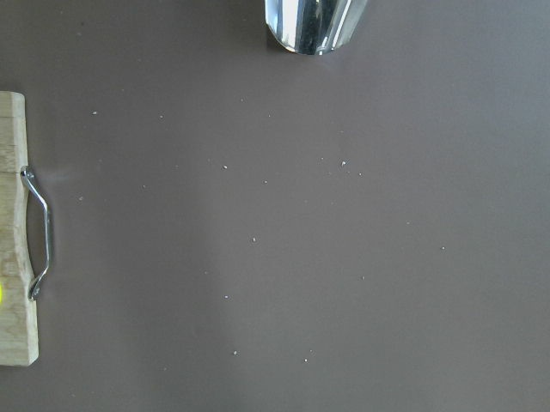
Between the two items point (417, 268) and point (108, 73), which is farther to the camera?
point (417, 268)

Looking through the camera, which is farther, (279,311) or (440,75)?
(279,311)

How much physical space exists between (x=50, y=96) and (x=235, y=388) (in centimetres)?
31.0

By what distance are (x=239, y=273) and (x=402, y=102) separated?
0.207 metres

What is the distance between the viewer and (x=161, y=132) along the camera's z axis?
33.9 cm

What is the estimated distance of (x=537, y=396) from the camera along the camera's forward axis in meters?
0.390

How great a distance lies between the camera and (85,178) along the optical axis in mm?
344

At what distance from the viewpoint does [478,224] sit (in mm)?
359

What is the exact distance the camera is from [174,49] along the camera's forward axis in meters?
0.328

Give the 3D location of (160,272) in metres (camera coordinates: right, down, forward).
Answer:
(-0.105, 0.061, 0.359)

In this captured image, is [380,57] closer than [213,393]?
Yes

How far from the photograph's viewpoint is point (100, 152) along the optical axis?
34.1 cm

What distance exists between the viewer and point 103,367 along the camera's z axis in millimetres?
373

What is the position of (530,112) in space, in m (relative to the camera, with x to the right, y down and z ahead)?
(0.221, -0.080, 0.344)

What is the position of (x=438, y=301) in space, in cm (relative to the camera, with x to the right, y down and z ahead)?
(15.2, 9.1, 37.1)

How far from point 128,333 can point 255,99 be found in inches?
9.53

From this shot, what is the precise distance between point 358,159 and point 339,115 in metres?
0.042

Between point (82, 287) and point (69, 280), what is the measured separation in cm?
1.4

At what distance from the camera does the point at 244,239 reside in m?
0.356

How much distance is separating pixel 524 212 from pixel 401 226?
0.112 meters

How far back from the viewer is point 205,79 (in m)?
0.333
